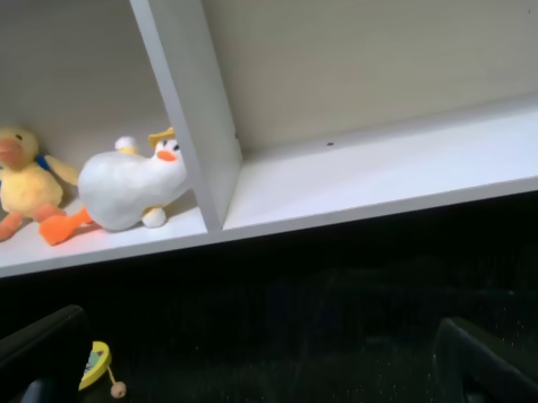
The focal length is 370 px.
In the approach direction, what's the distance between the fingertips and the duck @ (23,181)? Tell me briefly. About 30.2 centimetres along the axis.
The duck @ (23,181): left or right of the hand? Tell me briefly. Left!
